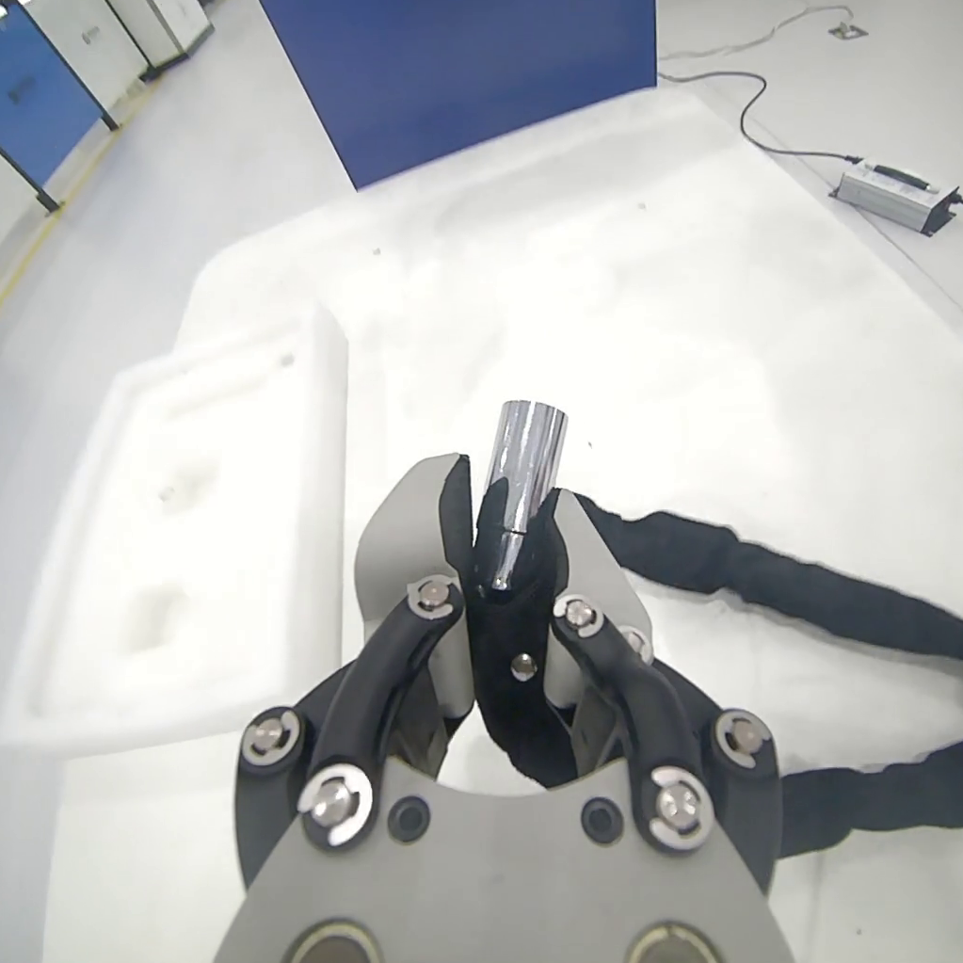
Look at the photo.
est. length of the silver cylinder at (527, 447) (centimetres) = 5.3
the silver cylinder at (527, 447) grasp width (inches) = 0.6
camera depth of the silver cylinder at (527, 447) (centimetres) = 12.1
